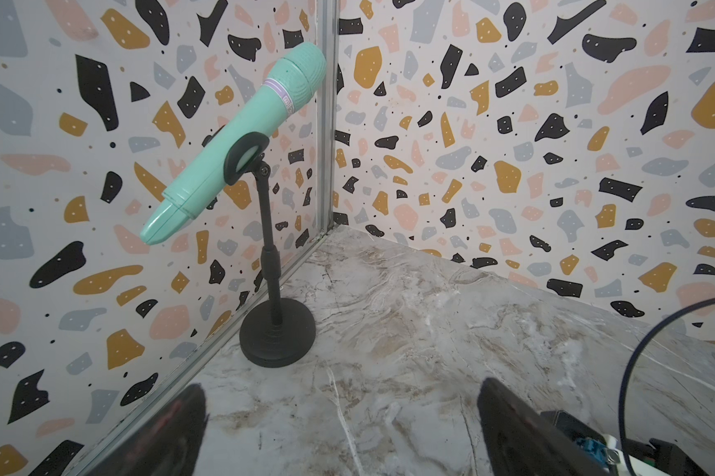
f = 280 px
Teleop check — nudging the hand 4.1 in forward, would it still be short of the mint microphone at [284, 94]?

yes

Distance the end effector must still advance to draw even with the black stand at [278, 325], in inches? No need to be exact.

10 in or so.

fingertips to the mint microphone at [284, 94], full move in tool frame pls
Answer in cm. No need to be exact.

It's 5 cm left, 8 cm up and 22 cm forward.

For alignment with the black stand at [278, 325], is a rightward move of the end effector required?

no

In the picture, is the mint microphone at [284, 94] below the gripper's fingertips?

No.

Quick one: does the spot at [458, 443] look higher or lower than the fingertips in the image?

In the image, the spot at [458, 443] appears lower than the fingertips.

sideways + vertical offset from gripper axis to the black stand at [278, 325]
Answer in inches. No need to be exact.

To line the gripper up with the black stand at [278, 325] in its own frame, it should move 4 in left and 8 in down.

